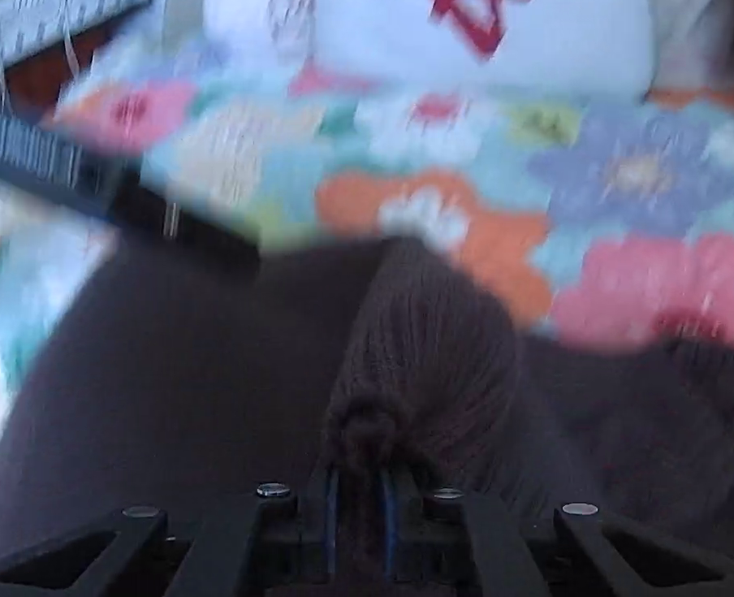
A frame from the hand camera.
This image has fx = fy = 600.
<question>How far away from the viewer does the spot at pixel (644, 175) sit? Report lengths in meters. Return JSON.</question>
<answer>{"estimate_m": 0.385}</answer>
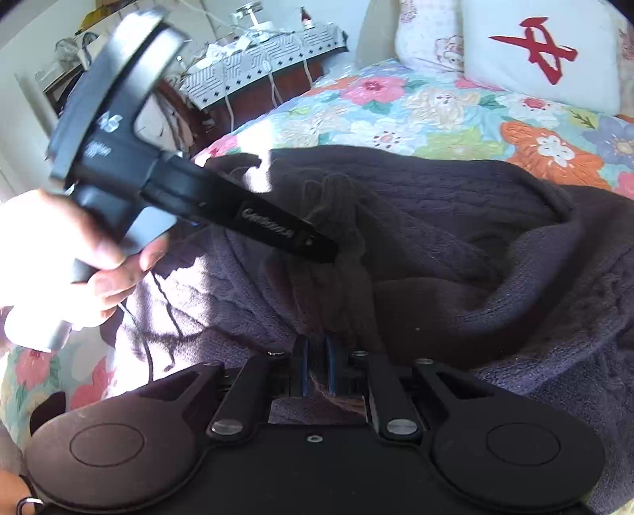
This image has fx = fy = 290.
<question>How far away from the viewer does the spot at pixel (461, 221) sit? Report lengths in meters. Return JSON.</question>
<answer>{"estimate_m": 0.246}</answer>
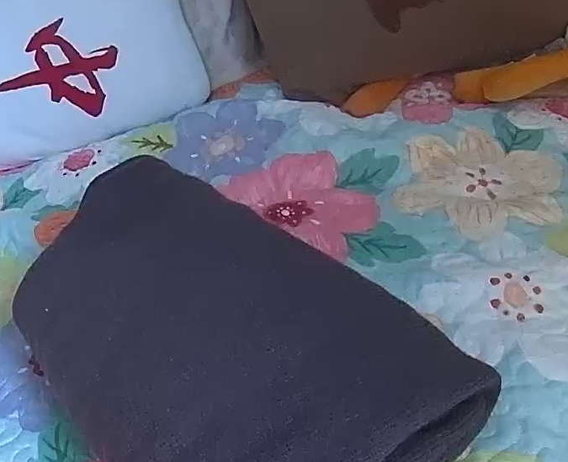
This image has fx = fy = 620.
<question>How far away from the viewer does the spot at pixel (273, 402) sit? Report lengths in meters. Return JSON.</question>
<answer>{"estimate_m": 0.309}</answer>
